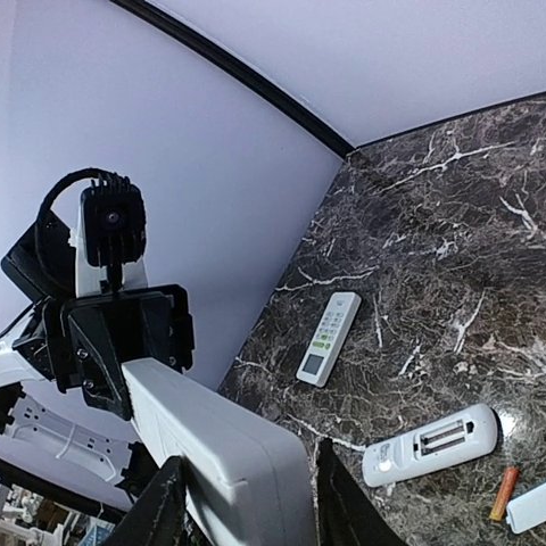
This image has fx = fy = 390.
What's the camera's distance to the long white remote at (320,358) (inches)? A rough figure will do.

20 in.

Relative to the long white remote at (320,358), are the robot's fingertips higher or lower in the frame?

Lower.

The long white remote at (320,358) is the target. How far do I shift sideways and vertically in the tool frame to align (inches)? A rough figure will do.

4 in right; 9 in down.

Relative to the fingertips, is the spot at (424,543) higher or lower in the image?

Lower.

